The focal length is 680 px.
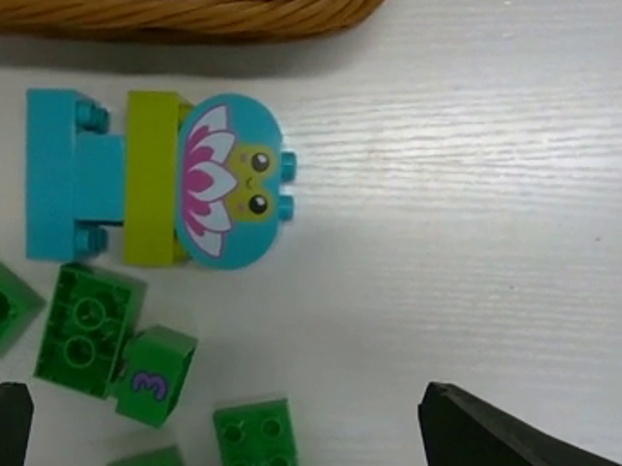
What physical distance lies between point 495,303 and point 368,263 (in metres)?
0.053

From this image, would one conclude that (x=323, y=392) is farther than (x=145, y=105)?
Yes

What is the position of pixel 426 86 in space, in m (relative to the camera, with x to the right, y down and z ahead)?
(0.044, -0.056, 0.275)

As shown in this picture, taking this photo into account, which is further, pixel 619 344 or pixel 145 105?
pixel 619 344

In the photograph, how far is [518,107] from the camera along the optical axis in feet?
0.902

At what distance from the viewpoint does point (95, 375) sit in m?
0.258

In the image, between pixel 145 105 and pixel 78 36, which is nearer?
pixel 145 105

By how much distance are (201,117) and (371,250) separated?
0.282 feet

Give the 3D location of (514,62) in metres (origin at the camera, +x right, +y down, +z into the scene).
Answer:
(0.077, -0.064, 0.274)

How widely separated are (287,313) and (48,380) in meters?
0.100

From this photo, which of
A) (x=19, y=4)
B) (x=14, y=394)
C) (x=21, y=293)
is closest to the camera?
(x=14, y=394)

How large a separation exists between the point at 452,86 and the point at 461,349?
0.103 meters

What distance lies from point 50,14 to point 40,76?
2.52 inches

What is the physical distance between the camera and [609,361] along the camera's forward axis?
0.278 meters

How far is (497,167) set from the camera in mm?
276

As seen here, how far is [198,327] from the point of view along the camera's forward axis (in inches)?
10.92

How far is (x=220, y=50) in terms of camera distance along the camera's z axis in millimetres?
274

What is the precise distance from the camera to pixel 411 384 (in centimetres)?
27.8

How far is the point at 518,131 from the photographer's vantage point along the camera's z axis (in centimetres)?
27.5

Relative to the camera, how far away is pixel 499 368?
0.278m

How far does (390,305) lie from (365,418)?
48 mm

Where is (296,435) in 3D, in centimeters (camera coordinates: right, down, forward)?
(-0.6, 8.5, 27.9)

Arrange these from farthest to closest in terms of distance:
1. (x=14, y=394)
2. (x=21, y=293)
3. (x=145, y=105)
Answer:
(x=21, y=293), (x=145, y=105), (x=14, y=394)
